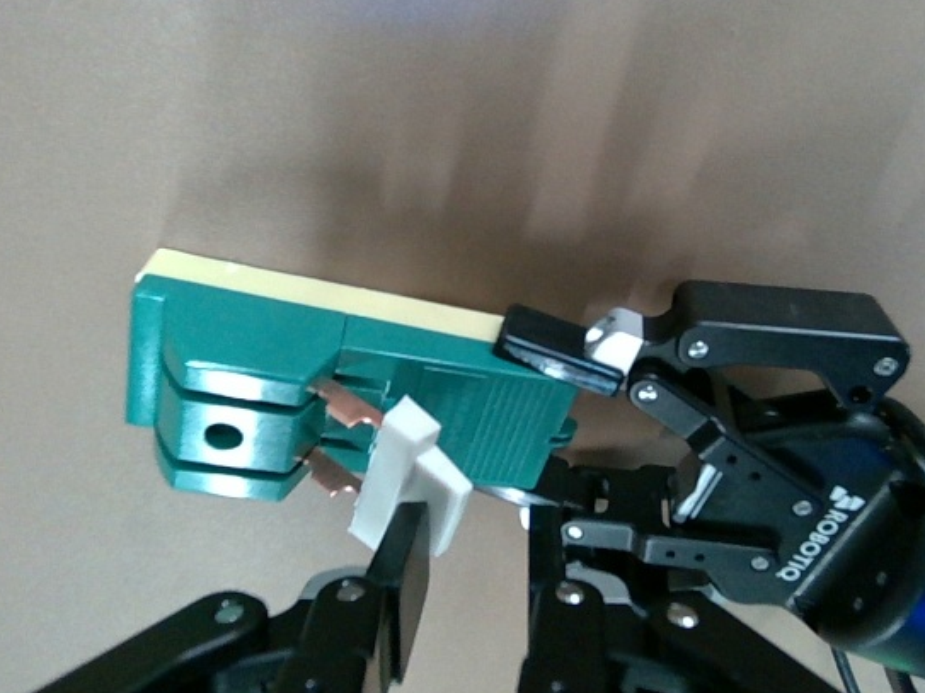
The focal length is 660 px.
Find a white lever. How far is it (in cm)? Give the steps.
Position in the image: (401, 469)
Endpoints: (368, 464), (468, 500)
Size in the image = √((468 − 368)² + (500 − 464)²) = 106 px
Actual size ≈ 2.7 cm
Depth = focal length × actual size / size in the image = 660 × 2.7 / 106 = 16.8 cm
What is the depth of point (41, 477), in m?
0.21
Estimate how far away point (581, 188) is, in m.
0.19
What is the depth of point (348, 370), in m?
0.17
